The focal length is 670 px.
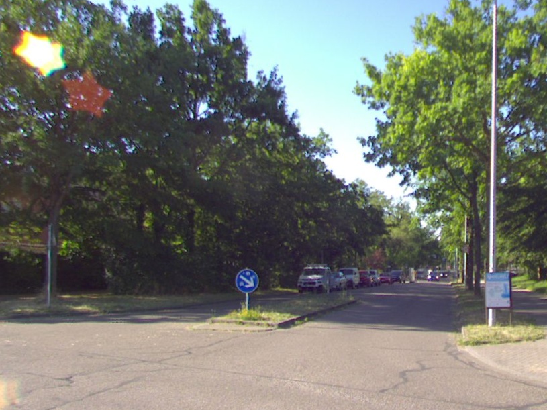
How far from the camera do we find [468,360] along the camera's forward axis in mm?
11656

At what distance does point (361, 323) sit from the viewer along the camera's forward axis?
19.5 meters

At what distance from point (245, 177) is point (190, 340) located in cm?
2863

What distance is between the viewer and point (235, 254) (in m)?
44.4

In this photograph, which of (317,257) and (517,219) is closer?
(517,219)

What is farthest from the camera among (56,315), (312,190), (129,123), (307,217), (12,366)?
(307,217)

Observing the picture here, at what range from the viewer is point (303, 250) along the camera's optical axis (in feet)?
160

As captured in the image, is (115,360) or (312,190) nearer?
(115,360)

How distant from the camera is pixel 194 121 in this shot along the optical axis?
38361 millimetres

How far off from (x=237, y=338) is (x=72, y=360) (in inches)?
173

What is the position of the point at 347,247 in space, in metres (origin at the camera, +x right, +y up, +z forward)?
(7.47, -4.15, 66.91)

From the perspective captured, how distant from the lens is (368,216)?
68695 mm

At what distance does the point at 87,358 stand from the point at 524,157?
61.0 ft

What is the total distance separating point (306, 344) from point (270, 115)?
70.2 ft

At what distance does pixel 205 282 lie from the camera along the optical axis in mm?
33130

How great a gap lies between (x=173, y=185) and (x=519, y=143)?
15.6 m

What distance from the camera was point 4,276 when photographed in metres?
36.8

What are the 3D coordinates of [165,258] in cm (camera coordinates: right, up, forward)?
(-477, -235, 3135)

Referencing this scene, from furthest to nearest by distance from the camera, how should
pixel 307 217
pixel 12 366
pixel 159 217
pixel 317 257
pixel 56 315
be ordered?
pixel 317 257, pixel 307 217, pixel 159 217, pixel 56 315, pixel 12 366

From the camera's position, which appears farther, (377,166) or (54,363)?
(377,166)

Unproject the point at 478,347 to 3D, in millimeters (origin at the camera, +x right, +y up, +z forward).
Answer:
(4313, -2922, 13576)

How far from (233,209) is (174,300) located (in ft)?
17.2

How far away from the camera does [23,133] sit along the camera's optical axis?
2376 centimetres
